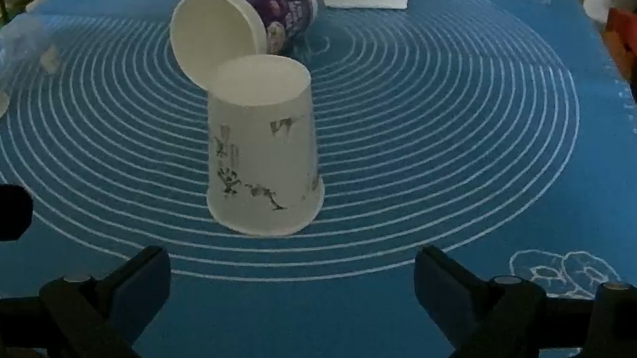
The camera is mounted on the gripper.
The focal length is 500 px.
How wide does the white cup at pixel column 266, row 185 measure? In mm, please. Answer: It measures about 53 mm.
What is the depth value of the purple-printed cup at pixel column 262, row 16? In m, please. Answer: I'd say 0.35 m.
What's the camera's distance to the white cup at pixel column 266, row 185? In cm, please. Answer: It's 24 cm away.
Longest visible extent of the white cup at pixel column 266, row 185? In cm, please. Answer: Approximately 9 cm.
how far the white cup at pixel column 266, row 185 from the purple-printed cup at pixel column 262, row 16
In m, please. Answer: That's roughly 0.16 m.
